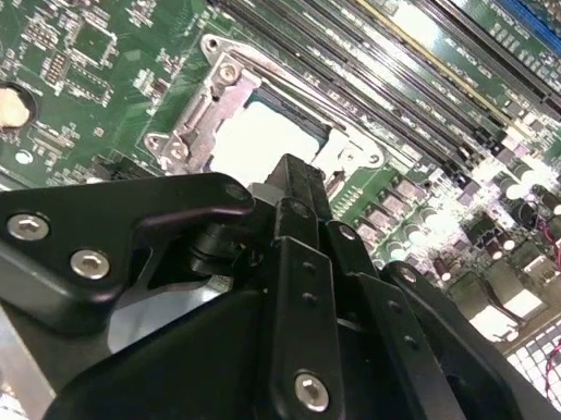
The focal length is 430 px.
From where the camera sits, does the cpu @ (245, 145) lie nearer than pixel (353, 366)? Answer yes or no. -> No
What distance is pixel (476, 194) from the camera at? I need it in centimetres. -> 22.8 centimetres or so.
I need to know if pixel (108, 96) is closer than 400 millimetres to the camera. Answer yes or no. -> Yes
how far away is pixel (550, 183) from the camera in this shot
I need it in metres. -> Maybe 0.224 metres.
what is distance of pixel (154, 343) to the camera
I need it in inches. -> 2.7 inches or so.
